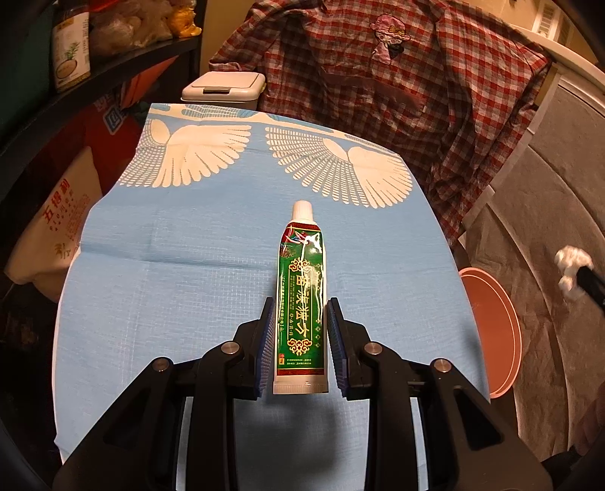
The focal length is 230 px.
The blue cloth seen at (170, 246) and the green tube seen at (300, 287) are 15.4 cm apart.
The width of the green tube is 2.6 cm.
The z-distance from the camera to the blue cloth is 20.4 cm.
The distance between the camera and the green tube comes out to 12.4 cm.
